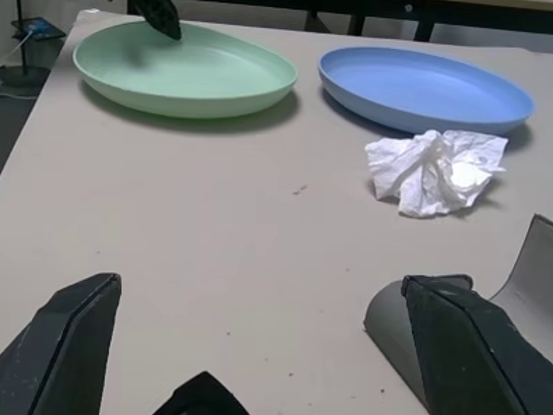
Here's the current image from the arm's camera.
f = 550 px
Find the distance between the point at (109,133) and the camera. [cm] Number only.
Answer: 37.7
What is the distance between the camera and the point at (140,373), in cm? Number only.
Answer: 20.8
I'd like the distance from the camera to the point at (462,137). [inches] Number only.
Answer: 16.3
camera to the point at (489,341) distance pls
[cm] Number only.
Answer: 9.5
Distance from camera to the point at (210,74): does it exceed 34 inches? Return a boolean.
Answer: False
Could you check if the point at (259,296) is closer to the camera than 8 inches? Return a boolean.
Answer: False
